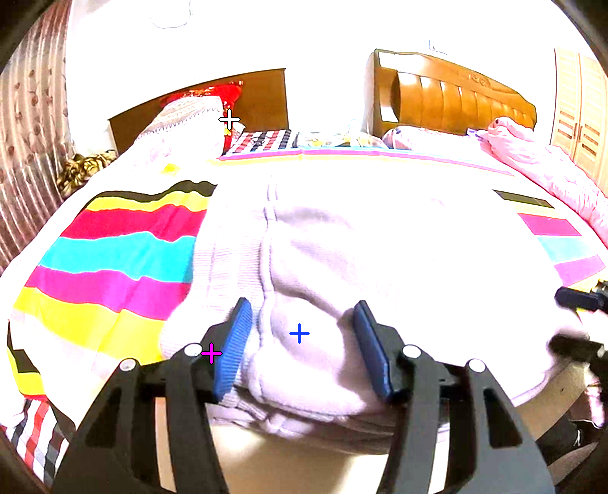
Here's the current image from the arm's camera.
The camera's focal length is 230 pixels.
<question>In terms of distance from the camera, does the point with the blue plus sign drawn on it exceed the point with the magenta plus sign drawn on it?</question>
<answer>yes</answer>
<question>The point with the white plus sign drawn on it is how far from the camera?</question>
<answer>Depth: 116.4 cm.</answer>
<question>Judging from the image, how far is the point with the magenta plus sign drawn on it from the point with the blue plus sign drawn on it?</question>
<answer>~4.4 cm</answer>
